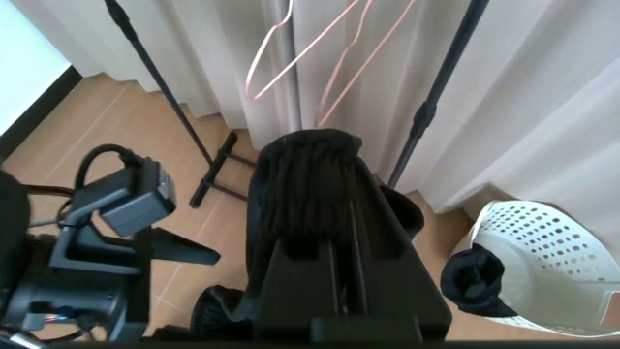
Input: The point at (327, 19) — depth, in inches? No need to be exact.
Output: 30 inches.
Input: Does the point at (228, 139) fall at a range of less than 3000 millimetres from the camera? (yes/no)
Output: Yes.
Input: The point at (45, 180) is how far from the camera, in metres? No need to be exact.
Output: 1.48 metres.
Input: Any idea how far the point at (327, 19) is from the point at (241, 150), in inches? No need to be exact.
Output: 36 inches.
